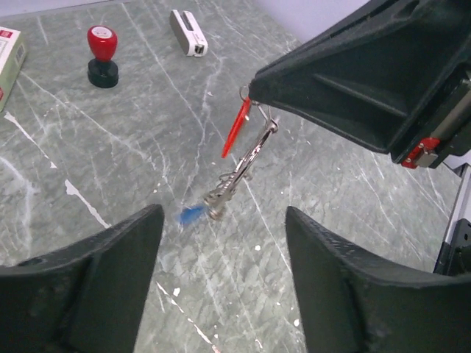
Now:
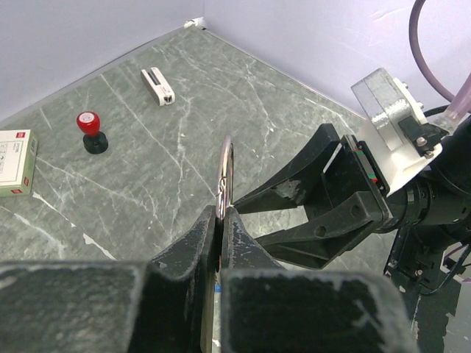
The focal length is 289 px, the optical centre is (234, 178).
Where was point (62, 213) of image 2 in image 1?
[42, 148]
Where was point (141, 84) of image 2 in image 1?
[168, 28]
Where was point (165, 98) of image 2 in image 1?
[196, 47]
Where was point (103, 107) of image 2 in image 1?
[118, 39]
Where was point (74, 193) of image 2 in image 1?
[63, 126]
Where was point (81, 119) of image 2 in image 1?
[94, 32]
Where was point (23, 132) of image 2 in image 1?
[9, 32]
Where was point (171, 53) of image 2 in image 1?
[207, 6]
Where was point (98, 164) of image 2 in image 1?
[102, 100]
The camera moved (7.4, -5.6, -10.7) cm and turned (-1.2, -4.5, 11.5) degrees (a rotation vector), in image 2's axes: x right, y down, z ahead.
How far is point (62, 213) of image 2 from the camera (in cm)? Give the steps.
Same point in image 1: (42, 148)
Lens distortion: small
Corrected for the turn = (42, 148) rotated by (1.2, 4.5, -11.5) degrees = (70, 178)
Shift in y = 178 - 213 = -35 px
Pixels from centre = 178 - 178 = 0 px
Depth = (focal length * move down - pixels from centre * move ahead) / shift = (289 * (-5.6) - 0 * (-10.7)) / (-35) = (-1618.4 - 0) / (-35) = -1618.4 / (-35) = 46.2 cm
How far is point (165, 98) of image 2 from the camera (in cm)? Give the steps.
Same point in image 1: (196, 47)
Lens distortion: small
Corrected for the turn = (196, 47) rotated by (1.2, 4.5, -11.5) degrees = (193, 49)
Shift in y = 49 - 98 = -49 px
Pixels from centre = 49 - 178 = -129 px
Depth = (focal length * move down - pixels from centre * move ahead) / shift = (289 * (-5.6) - (-129) * (-10.7)) / (-49) = (-1618.4 - 1380.3) / (-49) = -2998.7 / (-49) = 61.2 cm
